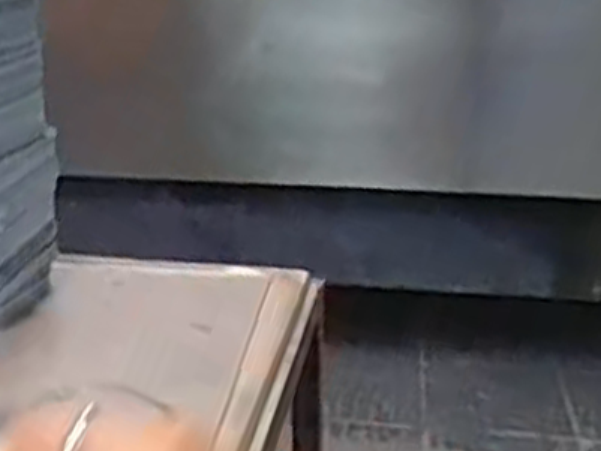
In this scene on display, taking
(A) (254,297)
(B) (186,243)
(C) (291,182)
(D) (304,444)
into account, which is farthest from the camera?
(B) (186,243)

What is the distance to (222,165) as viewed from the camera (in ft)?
6.64

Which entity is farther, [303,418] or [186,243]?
[186,243]

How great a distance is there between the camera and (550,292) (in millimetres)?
1843

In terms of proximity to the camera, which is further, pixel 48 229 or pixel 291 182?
pixel 291 182

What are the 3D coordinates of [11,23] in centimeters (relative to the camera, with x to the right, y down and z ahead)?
(-20.1, -14.1, 72.7)

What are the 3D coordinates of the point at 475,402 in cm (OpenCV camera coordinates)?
(33.8, 34.2, 211.0)

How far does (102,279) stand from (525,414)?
1.31 m

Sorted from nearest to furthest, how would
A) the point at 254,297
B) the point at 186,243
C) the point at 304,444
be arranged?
the point at 254,297, the point at 304,444, the point at 186,243

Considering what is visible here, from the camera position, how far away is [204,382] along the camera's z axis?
28.74 inches

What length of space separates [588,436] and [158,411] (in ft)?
4.76

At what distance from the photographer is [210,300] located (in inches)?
32.86

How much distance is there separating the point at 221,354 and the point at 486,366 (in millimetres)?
1426

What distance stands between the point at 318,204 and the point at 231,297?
100.9 cm

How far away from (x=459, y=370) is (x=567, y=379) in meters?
0.20

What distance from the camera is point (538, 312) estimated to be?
189.3cm

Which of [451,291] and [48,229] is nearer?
[48,229]

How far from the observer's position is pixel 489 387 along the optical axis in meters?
2.11

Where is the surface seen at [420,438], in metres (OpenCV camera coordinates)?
(0.217, 0.388, 1.978)

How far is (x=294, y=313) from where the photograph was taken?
2.746ft

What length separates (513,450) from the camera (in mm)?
1936

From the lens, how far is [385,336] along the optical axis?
2.08 m

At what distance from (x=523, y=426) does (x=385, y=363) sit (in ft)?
0.98
